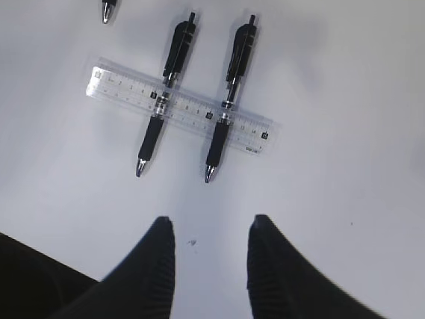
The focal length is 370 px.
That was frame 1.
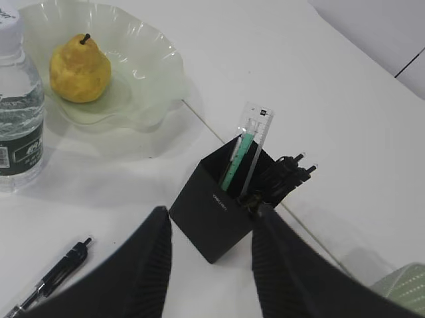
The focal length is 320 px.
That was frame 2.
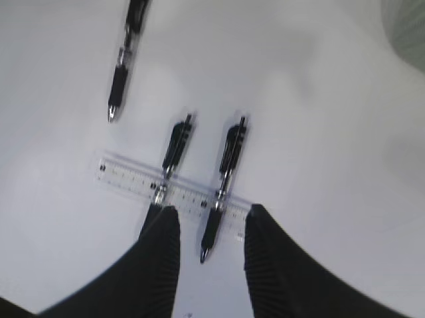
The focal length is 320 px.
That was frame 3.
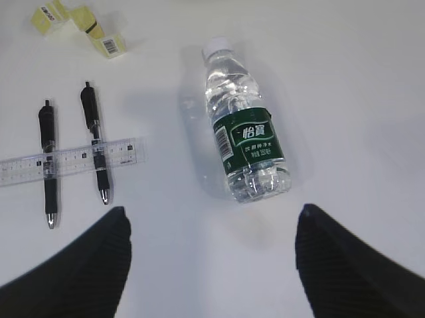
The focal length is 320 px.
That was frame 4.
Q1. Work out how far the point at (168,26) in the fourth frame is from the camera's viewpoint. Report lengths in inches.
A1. 16 in

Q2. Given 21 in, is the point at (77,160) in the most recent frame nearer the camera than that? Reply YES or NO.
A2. YES

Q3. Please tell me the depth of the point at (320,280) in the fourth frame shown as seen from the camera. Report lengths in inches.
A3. 4 in

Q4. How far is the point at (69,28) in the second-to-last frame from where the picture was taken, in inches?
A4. 12 in

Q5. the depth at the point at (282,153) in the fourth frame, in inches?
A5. 12 in

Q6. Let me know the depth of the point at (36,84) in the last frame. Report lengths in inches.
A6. 16 in

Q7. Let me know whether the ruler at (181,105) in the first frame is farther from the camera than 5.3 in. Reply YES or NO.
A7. YES

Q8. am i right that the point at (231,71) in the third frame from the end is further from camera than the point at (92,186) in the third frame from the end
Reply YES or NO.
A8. YES

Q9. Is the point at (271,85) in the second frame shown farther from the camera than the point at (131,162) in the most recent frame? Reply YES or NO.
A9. YES

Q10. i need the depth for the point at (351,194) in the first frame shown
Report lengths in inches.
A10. 13 in

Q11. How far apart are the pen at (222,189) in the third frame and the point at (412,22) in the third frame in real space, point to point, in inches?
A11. 9 in

